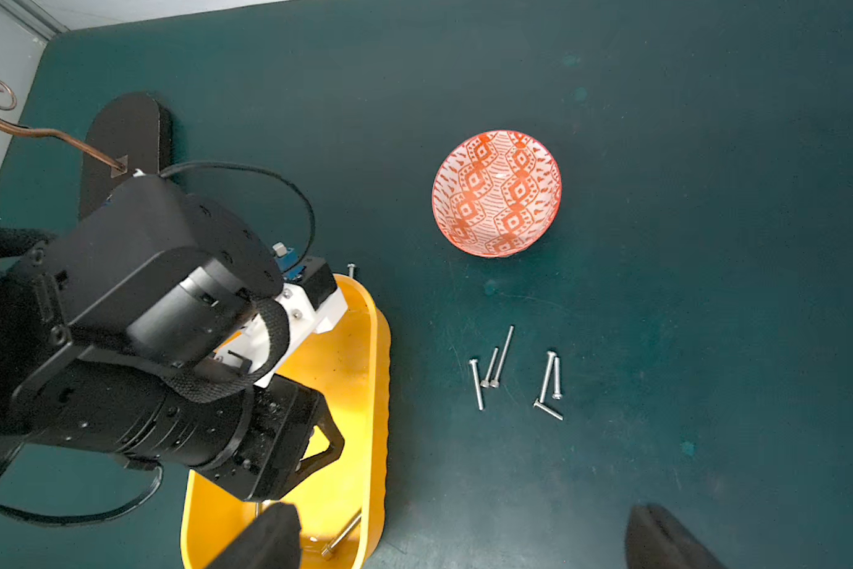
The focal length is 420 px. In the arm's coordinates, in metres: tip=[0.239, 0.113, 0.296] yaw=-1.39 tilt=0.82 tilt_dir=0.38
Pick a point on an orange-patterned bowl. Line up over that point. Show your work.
Orange-patterned bowl: pixel (497, 184)
Going straight down, the gripper lands at: (522, 472)
Error right in the image ≈ -0.012 m
Error up in the image ≈ 0.253 m
Image right, in the arm's axes = (cos(yaw), sin(yaw)) = (cos(-1.39), sin(-1.39)) = (0.180, -0.984)
Image up, in the arm's axes = (-sin(yaw), cos(yaw)) = (0.984, 0.180)
Move = error right × image right + error up × image up = -0.012 × (0.180, -0.984) + 0.253 × (0.984, 0.180) = (0.247, 0.057) m
New position = tip + move = (0.239, 0.113) + (0.247, 0.057) = (0.486, 0.170) m
Distance to move = √(0.247² + 0.057²) = 0.253 m
Lined up to begin with (within 0.02 m)? 0.253 ≥ 0.02, so no
